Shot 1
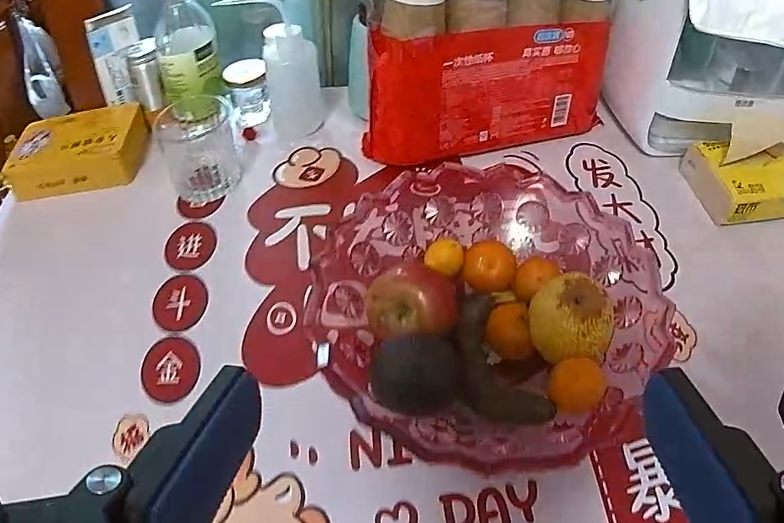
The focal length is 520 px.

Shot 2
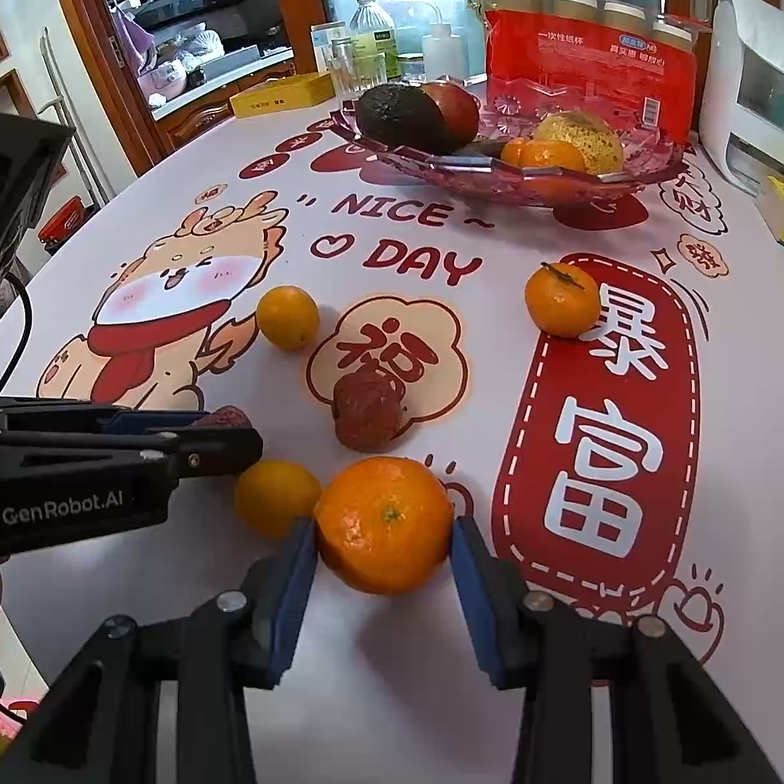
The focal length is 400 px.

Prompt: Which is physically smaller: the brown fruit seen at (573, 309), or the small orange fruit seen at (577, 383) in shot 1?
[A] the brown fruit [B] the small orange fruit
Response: B

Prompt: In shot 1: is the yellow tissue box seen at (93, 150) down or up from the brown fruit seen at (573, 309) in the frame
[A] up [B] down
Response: A

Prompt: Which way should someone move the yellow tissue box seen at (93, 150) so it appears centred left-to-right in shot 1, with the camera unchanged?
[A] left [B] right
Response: B

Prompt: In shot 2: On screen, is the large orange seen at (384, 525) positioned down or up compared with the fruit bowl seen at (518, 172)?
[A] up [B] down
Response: B

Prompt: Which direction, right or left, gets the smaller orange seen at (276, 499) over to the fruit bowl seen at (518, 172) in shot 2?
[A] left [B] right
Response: B

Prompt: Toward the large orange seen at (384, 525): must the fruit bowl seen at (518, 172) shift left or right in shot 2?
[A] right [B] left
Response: B

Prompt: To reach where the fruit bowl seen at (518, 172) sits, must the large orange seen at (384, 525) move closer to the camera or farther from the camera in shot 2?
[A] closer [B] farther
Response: B

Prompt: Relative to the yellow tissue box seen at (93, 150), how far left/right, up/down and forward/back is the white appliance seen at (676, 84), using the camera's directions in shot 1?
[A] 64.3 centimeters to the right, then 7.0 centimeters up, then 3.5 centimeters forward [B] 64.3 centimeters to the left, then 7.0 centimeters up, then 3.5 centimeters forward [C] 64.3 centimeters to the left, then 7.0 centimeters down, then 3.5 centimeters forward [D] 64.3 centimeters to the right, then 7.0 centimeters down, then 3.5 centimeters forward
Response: A

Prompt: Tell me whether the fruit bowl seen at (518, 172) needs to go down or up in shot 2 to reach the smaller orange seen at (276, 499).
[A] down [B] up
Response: A

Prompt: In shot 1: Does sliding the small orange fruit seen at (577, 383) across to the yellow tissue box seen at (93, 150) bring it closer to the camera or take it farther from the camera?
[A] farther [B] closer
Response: A

